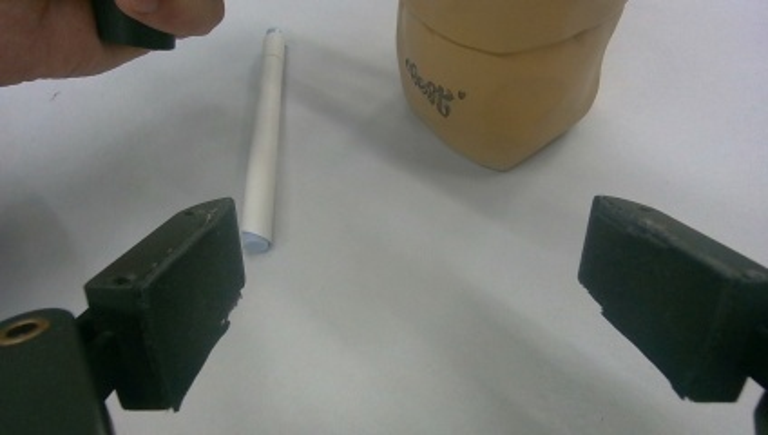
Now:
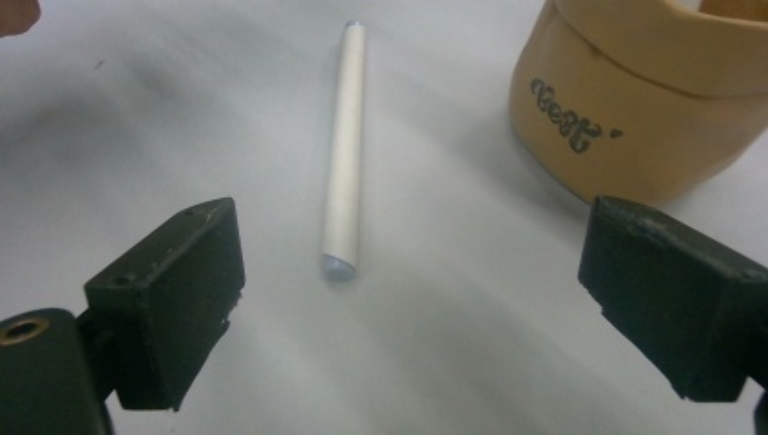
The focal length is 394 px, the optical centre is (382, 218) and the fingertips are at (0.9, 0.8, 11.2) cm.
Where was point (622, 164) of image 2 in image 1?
[477, 121]
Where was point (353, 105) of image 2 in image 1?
[272, 103]
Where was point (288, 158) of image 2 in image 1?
[219, 155]
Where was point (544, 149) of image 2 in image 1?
[430, 119]
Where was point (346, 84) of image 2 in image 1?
[265, 85]
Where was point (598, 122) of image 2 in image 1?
[448, 87]
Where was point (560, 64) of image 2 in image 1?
[414, 43]
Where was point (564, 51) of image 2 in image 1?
[413, 32]
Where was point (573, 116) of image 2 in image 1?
[432, 86]
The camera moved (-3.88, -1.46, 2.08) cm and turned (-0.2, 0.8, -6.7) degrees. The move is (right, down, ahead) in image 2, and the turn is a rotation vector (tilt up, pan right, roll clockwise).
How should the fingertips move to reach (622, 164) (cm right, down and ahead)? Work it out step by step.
Same point in image 1: (477, 121)
Lens distortion: small
Without the rotation = (477, 121) rotated by (0.2, -0.8, 6.7) degrees = (482, 131)
Shift in x = 482 − 622 = -140 px
Pixels from centre = 482 − 382 = 100 px
Depth = (focal length × move right − pixels from centre × move ahead) / shift = (394 × (-3.88) − 100 × 2.08) / (-140) = (-1528.72 − 208) / (-140) = -1736.72 / (-140) = 12.4 cm
Right of the camera = (x − centre x) × depth / focal length = (622 − 382) × 12.4 / 394 = 7.6 cm
Down from the camera = (y − centre y) × depth / focal length = (164 − 218) × 12.4 / 394 = -1.7 cm
Offset = (right, down, depth) − fingertips = (7.6, -1.7, 12.4) − (0.9, 0.8, 11.2) = (6.7, -2.5, 1.2) cm
Between the fingers? no
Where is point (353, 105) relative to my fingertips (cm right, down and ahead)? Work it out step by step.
Same point in image 1: (272, 103)
Lens distortion: small
Without the rotation = (272, 103) rotated by (0.2, -0.8, 6.7) degrees = (280, 89)
Shift in x = 280 − 353 = -73 px
Pixels from centre = 280 − 382 = -102 px
Depth = (focal length × move right − pixels from centre × move ahead) / shift = (394 × (-3.88) − (-102) × 2.08) / (-73) = (-1528.72 − (-212.16)) / (-73) = -1316.56 / (-73) = 18.0 cm
Right of the camera = (x − centre x) × depth / focal length = (353 − 382) × 18.0 / 394 = -1.3 cm
Down from the camera = (y − centre y) × depth / focal length = (105 − 218) × 18.0 / 394 = -5.2 cm
Offset = (right, down, depth) − fingertips = (-1.3, -5.2, 18.0) − (0.9, 0.8, 11.2) = (-2.2, -6.0, 6.8) cm
Between the fingers? no
